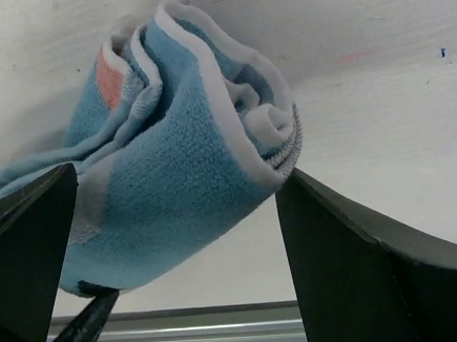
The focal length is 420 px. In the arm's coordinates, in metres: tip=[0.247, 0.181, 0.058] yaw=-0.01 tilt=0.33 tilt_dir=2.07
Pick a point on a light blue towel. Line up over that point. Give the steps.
Light blue towel: at (183, 136)
Spot straight below the gripper: (174, 174)
Gap right in the picture: about 0.005 m
Gap up in the picture: about 0.027 m
Picture right, in the arm's axes = (cos(yaw), sin(yaw)) = (cos(-0.01), sin(-0.01)) = (1.000, -0.010)
Picture up, in the arm's axes = (-sin(yaw), cos(yaw)) = (0.010, 1.000)
Move = gap right * picture right + gap up * picture up = 0.005 * (1.000, -0.010) + 0.027 * (0.010, 1.000) = (0.005, 0.027) m
New position = tip + move = (0.247, 0.181) + (0.005, 0.027) = (0.252, 0.208) m
Distance to move = sqrt(0.005^2 + 0.027^2) = 0.027 m
Already lined up (within 0.02 m)? 0.027 >= 0.02, so no
